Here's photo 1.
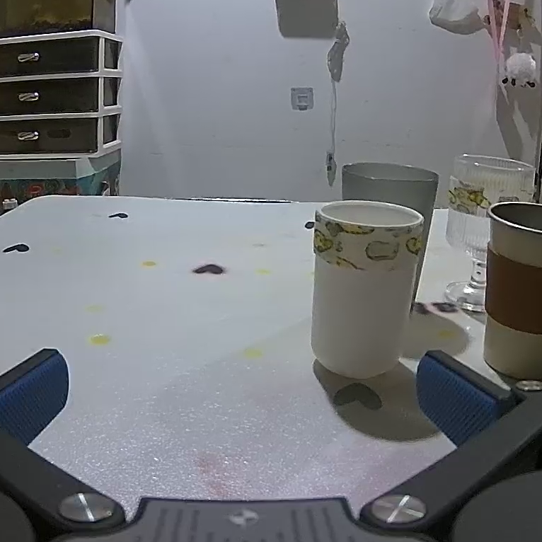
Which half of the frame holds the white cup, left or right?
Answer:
right
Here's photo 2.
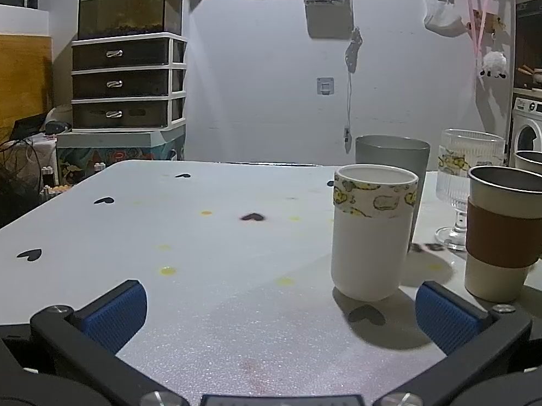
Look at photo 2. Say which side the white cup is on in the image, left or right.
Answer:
right
